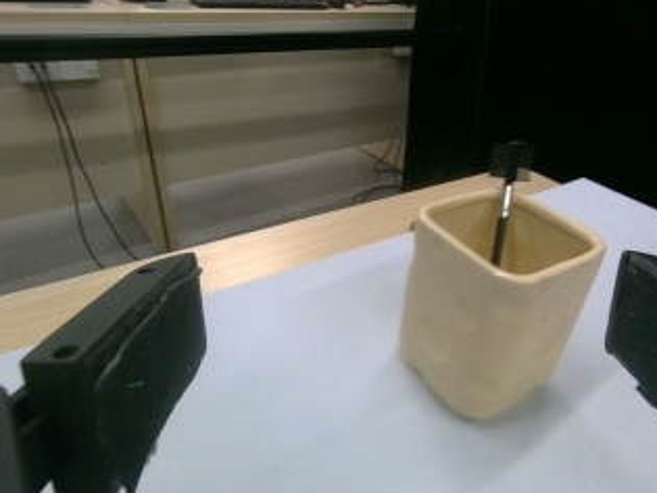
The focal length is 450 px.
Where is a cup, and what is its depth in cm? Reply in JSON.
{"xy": [489, 316], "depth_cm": 22.0}
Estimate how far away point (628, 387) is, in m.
0.298
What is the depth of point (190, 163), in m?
1.436
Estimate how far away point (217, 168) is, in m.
1.495
